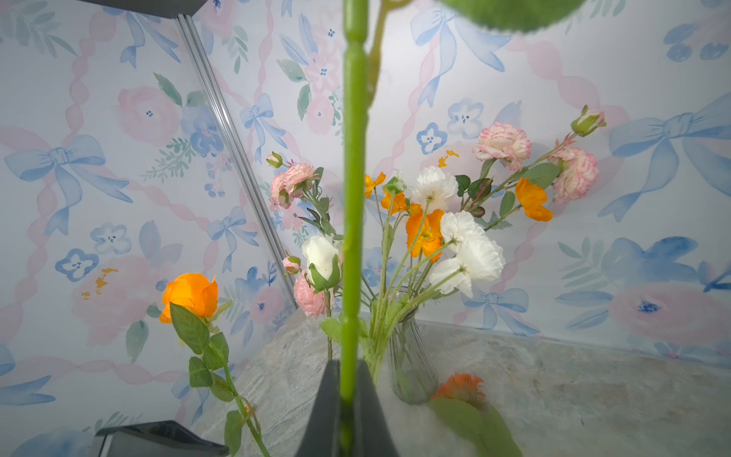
<question>So how far away from us is the spot at 134,116 in this picture? I need it in inches.</question>
<answer>25.1 in</answer>
<question>depth from camera for the spot at 589,437
I need it in inches.</question>
<answer>16.1 in</answer>
<question>How far into the scene is the spot at 171,265, counting from the camera? I need it in inches.</question>
<answer>27.4 in</answer>
<question>Can you tell how far the spot at 142,144 is from the camera? I need it in inches.</question>
<answer>25.6 in</answer>
<question>Who's farther from the camera here, the spot at 623,332 or the spot at 104,53?</question>
<answer>The spot at 104,53</answer>
<question>Please verify whether the lens is less than 40 in from the spot at 474,443.</question>
<answer>Yes</answer>
<question>what is distance between the spot at 134,116 and the spot at 474,443
I need it in inches.</question>
<answer>39.0 in</answer>
